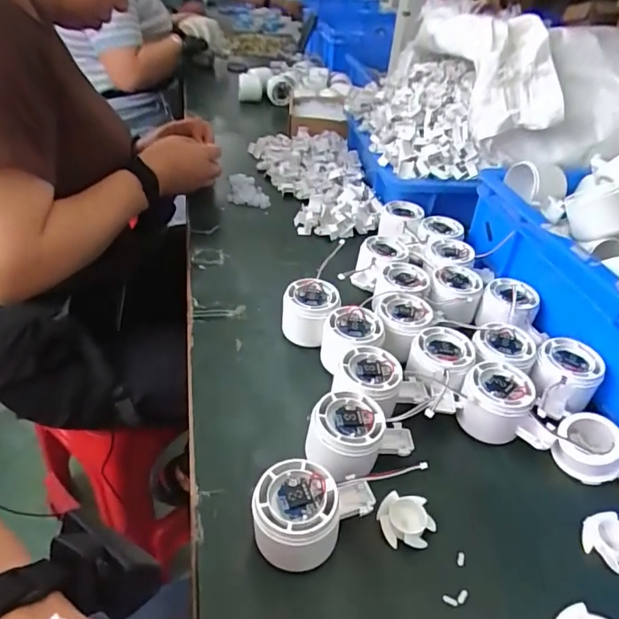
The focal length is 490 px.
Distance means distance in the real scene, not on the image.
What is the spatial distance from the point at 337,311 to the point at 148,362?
1.066 feet

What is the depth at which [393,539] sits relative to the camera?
357 mm

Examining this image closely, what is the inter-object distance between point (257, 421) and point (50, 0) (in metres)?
0.57

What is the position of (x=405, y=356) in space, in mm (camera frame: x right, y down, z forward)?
(92, 45, 470)

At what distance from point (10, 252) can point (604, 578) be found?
0.61 m

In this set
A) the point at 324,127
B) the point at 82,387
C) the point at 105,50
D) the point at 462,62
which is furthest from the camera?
the point at 105,50

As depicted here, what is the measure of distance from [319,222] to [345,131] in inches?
13.08

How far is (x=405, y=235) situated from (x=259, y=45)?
100.2 centimetres

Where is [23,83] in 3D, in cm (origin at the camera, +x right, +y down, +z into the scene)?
(-28.0, -22.1, 48.3)

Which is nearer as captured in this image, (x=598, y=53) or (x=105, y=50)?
(x=598, y=53)

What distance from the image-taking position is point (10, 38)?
474mm

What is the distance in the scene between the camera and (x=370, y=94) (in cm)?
84.6

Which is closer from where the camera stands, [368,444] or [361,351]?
[368,444]

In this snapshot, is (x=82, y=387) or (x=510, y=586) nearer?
(x=510, y=586)

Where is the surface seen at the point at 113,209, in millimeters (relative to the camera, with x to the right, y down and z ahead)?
(-249, -127, 627)

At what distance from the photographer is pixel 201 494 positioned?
1.236 ft

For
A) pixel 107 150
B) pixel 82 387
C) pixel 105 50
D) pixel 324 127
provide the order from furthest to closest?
pixel 105 50 > pixel 324 127 > pixel 82 387 > pixel 107 150

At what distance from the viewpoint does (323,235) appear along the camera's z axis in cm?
69.2

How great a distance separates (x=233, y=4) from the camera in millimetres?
1667

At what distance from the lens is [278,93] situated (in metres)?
1.08

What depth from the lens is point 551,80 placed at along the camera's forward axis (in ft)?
2.13

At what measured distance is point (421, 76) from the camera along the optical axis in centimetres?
78.2

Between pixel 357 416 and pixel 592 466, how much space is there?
0.20 m
